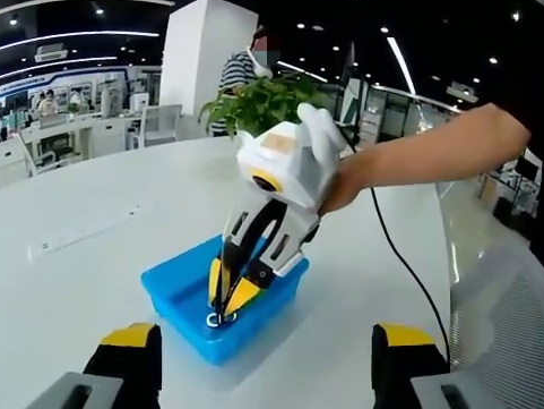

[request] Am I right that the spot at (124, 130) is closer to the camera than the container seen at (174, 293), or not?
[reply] No.
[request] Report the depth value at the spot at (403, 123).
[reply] 528.8 centimeters.
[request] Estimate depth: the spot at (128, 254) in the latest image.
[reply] 32.1 centimeters.
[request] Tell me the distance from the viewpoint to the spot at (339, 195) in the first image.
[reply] 23.6 centimeters.
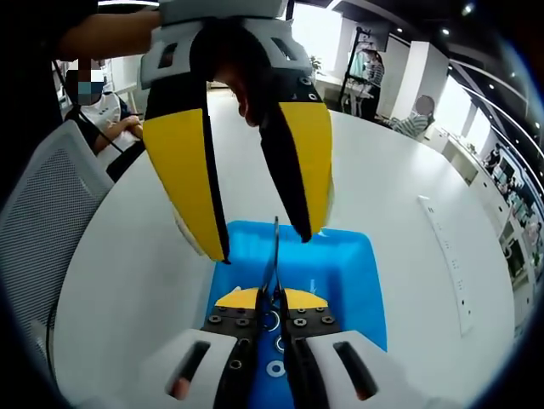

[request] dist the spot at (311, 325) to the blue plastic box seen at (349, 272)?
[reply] 9.9 centimeters.
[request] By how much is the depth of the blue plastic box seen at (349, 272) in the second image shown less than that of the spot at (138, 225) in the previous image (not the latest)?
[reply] 24.8 centimeters.
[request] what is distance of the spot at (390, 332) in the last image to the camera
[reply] 12.4 centimeters.
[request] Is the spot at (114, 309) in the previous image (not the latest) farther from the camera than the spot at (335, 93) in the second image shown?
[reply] No.
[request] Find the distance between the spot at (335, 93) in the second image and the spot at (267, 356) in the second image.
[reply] 284.8 centimeters.
